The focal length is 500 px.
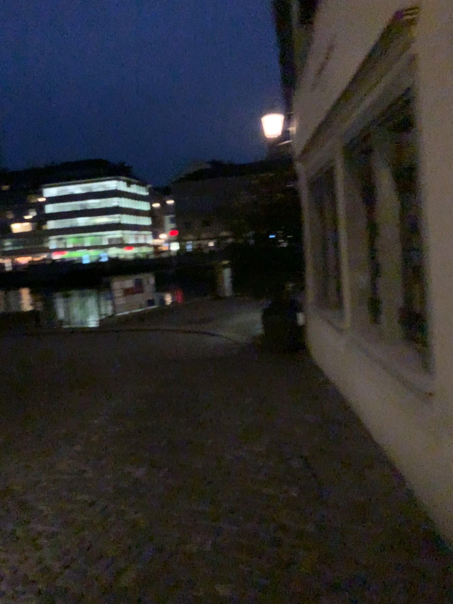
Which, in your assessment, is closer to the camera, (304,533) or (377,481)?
(304,533)

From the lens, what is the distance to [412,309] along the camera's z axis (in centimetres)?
313

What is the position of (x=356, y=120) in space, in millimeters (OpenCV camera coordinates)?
(914, -1223, 3527)

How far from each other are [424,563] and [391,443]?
1.16 meters

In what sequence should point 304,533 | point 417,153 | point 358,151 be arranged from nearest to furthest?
point 304,533
point 417,153
point 358,151

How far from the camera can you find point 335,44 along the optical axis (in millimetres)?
4113

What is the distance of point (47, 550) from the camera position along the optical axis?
2445mm

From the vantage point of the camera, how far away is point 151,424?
13.9ft

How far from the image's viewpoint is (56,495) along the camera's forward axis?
3.02 meters

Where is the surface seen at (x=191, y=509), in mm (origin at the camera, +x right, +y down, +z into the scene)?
(-187, 1165, 2744)

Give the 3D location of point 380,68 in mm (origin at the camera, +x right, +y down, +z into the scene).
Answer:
(880, -1294, 2879)

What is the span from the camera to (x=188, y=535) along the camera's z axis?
98.0 inches

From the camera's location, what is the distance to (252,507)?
2.74m

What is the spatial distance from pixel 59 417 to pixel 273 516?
2634mm

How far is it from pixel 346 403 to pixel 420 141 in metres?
2.76

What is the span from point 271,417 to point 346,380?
94cm

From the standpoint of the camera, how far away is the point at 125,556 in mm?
2346

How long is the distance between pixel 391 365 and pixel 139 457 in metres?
1.82

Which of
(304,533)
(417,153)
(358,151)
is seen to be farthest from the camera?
(358,151)

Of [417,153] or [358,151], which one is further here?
[358,151]

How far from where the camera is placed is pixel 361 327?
4484mm

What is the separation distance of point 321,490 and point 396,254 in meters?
1.65
